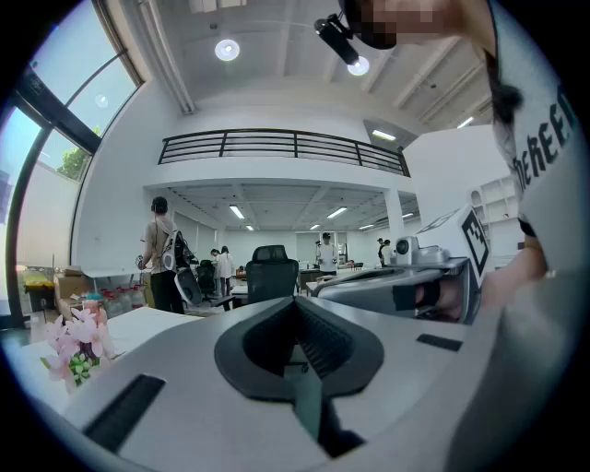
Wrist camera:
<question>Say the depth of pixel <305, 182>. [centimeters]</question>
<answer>about 243.6 cm</answer>
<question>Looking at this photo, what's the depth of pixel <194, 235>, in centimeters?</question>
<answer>about 390.4 cm</answer>
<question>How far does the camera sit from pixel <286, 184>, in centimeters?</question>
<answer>about 289.2 cm</answer>
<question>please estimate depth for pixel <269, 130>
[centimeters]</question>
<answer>about 250.0 cm</answer>
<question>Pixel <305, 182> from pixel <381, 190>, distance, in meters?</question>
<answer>about 1.772 m</answer>
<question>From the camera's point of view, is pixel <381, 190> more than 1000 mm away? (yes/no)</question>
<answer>yes</answer>
